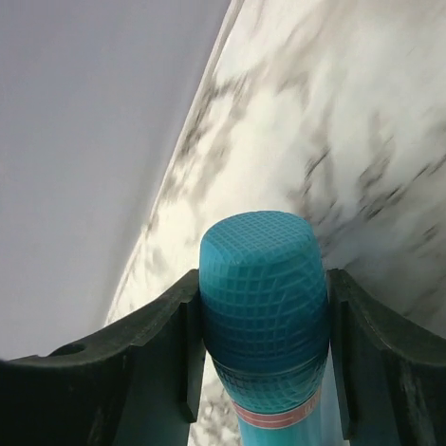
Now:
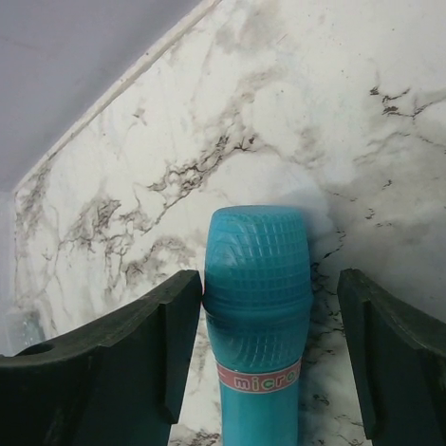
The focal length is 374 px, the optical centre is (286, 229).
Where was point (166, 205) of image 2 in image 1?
hidden
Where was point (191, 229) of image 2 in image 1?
hidden
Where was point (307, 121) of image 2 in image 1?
hidden
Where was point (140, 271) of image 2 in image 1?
hidden
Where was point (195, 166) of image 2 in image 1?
hidden
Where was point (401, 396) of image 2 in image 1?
on the gripper
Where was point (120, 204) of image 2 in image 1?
hidden
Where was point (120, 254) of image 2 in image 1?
hidden
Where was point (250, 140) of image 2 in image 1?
hidden
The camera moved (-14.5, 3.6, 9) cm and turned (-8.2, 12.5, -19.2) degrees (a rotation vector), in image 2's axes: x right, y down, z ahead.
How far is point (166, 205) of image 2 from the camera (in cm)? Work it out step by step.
In image 1: hidden, so can't triangulate
Depth: about 23.4 cm
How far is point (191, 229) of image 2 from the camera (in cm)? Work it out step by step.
In image 1: hidden, so can't triangulate
Depth: about 22.0 cm
